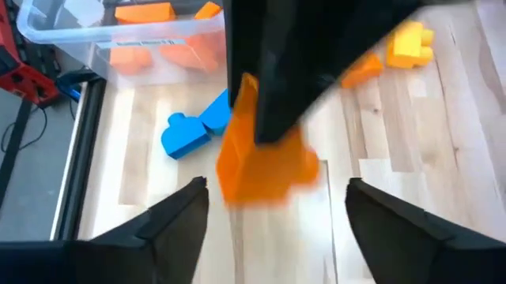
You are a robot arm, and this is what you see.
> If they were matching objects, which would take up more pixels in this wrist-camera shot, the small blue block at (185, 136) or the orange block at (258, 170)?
The orange block.
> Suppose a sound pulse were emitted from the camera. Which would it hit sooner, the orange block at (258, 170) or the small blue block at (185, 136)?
The orange block.
